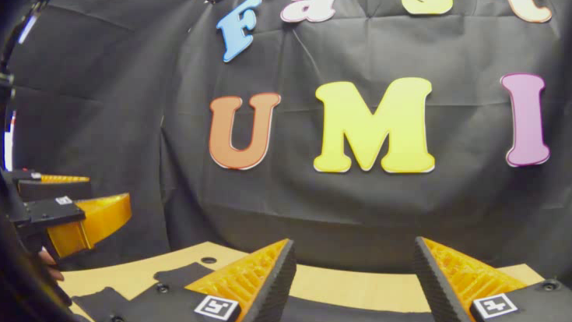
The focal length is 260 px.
- Estimate how far from the lens point x=440, y=217 is. Measure in metres.
- 0.569 m.
- what is distance of point x=426, y=85 to the camera
Measure in metres.
- 0.587 m.
- How much distance separates the camera from point x=220, y=306 (metres)?
- 0.077 m.
- In this picture, how far from the camera is point x=345, y=285 (metres)?
- 0.607 m.
- Point x=325, y=216 — depth (metres)?
- 0.726 m.
- Check: point x=317, y=189 nearer than 2 m to camera?
- Yes.
- Depth estimate for point x=363, y=246, please. Measure in metres.
- 0.684 m.
